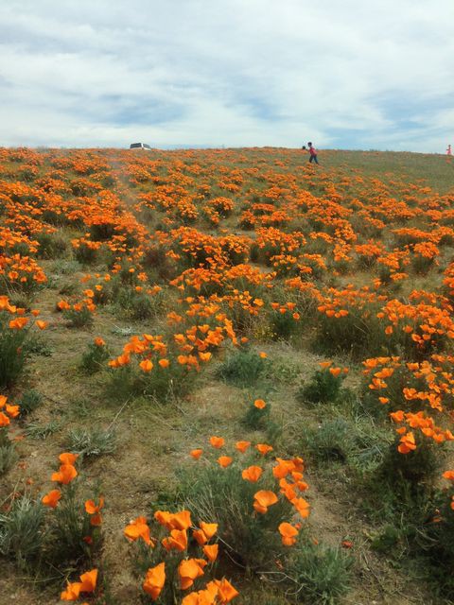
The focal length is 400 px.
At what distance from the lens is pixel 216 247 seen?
8.02m

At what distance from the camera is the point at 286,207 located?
13391mm

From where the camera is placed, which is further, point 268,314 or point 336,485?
point 268,314

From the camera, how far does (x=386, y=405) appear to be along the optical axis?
149 inches

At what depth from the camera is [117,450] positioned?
10.3 feet

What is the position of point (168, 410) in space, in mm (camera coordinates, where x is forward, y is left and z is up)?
(3617, 527, -981)

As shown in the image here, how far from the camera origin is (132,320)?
5.61 m

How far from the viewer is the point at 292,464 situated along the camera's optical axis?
241cm

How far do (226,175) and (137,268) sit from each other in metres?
12.5

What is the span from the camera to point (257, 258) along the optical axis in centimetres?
898

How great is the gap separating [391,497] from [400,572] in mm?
485

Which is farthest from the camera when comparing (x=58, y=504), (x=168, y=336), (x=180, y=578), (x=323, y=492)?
(x=168, y=336)

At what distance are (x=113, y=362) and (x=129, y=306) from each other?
7.64 feet

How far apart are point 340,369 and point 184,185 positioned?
12.6 m

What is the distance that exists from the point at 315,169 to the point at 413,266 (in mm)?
15654

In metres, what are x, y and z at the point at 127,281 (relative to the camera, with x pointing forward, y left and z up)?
(6.61, 1.65, 0.35)

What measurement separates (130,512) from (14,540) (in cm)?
68

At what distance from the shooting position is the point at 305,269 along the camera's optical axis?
7.14 m

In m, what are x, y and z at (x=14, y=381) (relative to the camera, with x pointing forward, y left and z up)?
(3.70, 1.96, -0.73)

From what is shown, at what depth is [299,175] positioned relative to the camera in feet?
67.0

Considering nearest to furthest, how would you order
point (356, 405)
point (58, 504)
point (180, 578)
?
point (180, 578) < point (58, 504) < point (356, 405)

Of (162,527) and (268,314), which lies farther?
(268,314)

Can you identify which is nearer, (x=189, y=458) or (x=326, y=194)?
(x=189, y=458)
